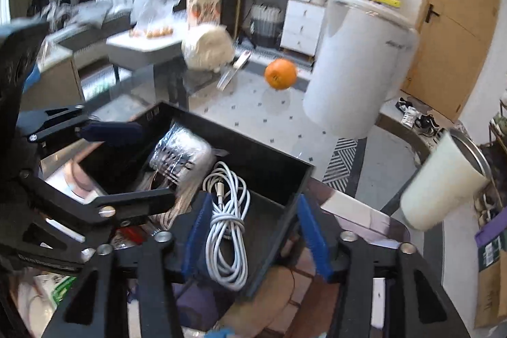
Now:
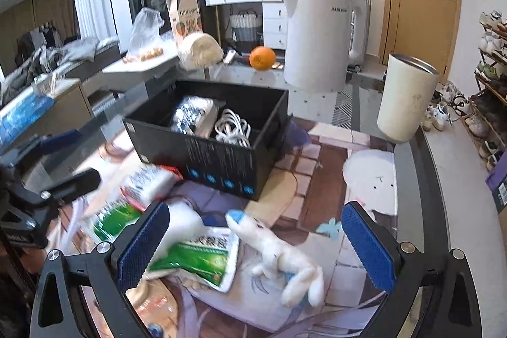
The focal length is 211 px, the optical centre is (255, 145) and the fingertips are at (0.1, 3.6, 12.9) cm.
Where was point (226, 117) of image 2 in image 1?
[220, 172]
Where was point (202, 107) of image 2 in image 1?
[191, 154]
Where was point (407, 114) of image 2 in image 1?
[439, 208]
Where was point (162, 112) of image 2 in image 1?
[135, 145]
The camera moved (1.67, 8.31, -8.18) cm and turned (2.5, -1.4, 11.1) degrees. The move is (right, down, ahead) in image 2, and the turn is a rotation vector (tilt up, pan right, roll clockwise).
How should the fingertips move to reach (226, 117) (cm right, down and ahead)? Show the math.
Same point in image 1: (220, 172)
Lens distortion: small
Corrected for the turn = (220, 172) rotated by (-2.5, 1.4, -11.1) degrees = (232, 187)
Parallax in y = 187 − 117 = 70 px
Pixels from centre = 187 − 145 = 42 px
Depth = (focal length × move down − pixels from centre × move ahead) ÷ parallax = (211 × 8.31 − 42 × (-8.18)) ÷ 70 = (1753.41 − (-343.56)) ÷ 70 = 2096.97 ÷ 70 = 30.0 cm
Right of the camera = (x − centre x) × depth ÷ focal length = (226 − 255) × 30.0 ÷ 211 = -4.1 cm
Down from the camera = (y − centre y) × depth ÷ focal length = (117 − 145) × 30.0 ÷ 211 = -4.0 cm
From the fingertips = (right, down, depth) − fingertips = (-4.1, -4.0, 30.0) − (0.1, 3.6, 12.9) = (-4.2, -7.6, 17.1) cm
Between the fingers? no
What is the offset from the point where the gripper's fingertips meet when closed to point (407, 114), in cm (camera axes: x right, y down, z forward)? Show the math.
Same point in image 1: (439, 208)
Lens distortion: too large to triangulate
Depth ≈ 24.0 cm
Right of the camera ≈ 21.7 cm
Down from the camera ≈ -4.4 cm
From the fingertips = (right, down, depth) − fingertips = (21.7, -4.4, 24.0) − (0.1, 3.6, 12.9) = (21.6, -8.0, 11.1) cm
Between the fingers? no
